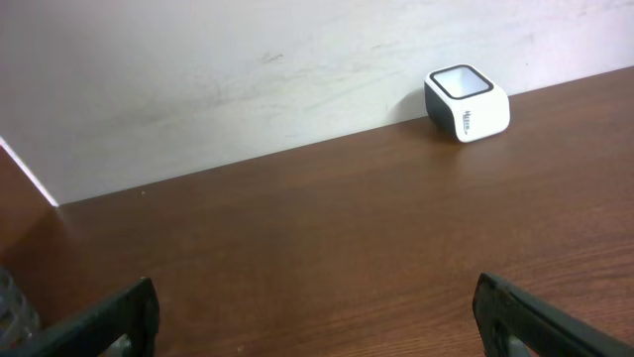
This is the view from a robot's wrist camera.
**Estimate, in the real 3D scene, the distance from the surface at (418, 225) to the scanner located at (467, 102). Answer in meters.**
0.227

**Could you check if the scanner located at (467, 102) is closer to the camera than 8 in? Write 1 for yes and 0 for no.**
0

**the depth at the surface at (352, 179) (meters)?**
0.488

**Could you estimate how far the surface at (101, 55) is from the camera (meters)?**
0.549

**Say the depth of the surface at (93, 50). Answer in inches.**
21.5

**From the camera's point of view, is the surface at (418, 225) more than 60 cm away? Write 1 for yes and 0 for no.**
0

